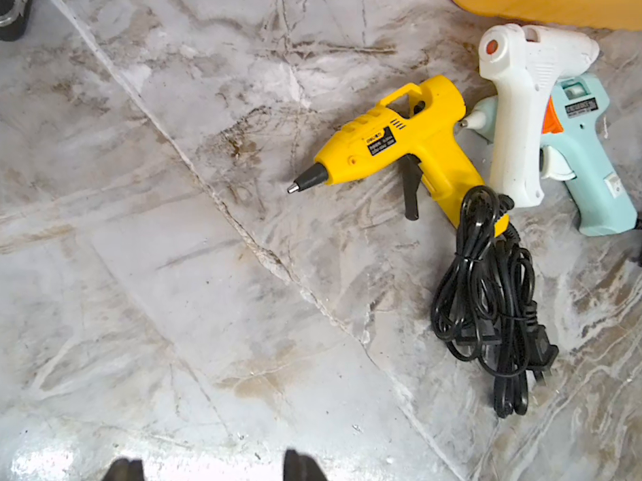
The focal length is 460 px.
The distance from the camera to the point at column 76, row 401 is 257 mm.
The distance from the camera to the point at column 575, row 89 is 368 mm.
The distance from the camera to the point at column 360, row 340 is 327 mm.
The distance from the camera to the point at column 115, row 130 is 273 mm.
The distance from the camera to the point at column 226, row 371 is 292 mm.
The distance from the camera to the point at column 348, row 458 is 320 mm.
